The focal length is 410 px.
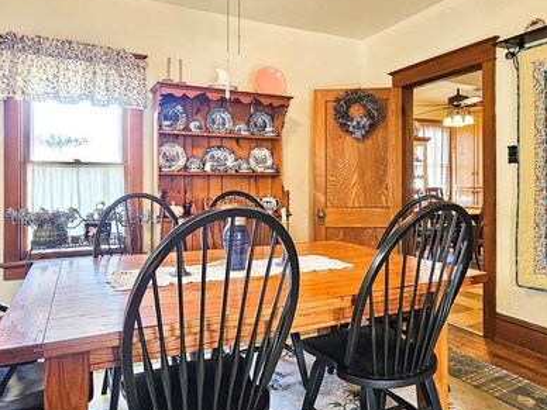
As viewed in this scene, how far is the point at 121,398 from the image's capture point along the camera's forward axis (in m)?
2.23

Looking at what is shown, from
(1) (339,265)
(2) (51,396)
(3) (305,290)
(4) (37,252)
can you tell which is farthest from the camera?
(4) (37,252)

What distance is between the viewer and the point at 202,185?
3519 millimetres

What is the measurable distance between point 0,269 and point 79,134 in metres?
1.15

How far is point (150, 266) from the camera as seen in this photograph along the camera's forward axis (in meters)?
0.98

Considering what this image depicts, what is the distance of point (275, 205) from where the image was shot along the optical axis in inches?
144

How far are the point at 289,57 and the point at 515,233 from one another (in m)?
2.46

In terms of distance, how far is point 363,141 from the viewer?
3.85 metres

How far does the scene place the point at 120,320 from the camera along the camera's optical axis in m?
1.17

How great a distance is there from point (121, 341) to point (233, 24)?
329 cm

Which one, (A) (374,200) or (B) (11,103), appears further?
(A) (374,200)

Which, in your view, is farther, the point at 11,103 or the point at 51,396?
the point at 11,103

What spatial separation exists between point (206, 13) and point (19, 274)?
2600mm

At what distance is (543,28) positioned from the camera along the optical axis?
8.28ft

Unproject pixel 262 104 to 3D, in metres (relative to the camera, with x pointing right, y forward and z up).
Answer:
(-0.10, 3.65, 0.89)

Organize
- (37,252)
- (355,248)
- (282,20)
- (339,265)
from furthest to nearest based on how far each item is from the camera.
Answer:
(282,20) > (37,252) > (355,248) > (339,265)

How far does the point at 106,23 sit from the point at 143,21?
288 millimetres

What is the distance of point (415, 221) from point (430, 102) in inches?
236

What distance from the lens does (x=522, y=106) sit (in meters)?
2.86

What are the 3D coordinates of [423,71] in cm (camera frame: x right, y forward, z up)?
(132, 366, 118)

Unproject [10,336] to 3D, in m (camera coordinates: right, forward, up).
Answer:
(-0.68, 1.03, -0.34)

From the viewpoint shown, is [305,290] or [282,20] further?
[282,20]

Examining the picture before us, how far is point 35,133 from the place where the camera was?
9.84 ft
